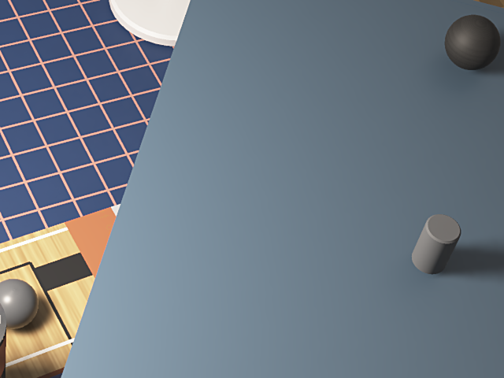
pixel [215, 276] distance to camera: 30.4 in
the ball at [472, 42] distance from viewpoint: 35.1 in
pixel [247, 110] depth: 33.9 in
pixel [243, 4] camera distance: 36.4 in
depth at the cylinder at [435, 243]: 30.5 in
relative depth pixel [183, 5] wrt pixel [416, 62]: 13.2 in
